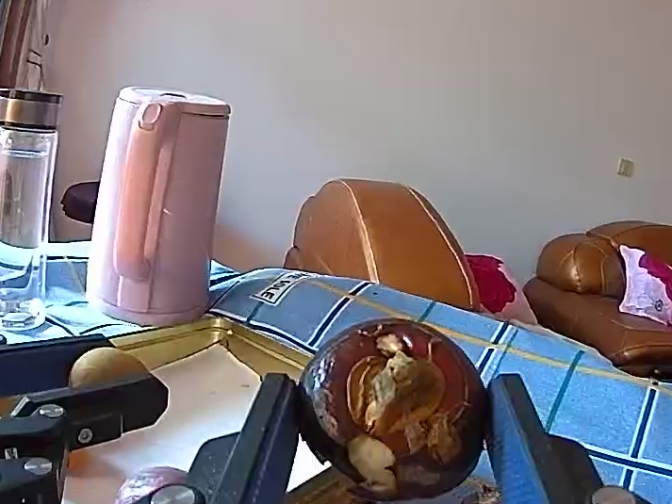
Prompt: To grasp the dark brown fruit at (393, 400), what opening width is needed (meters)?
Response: roughly 0.039 m

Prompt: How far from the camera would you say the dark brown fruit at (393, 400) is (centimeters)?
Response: roughly 10.6 cm

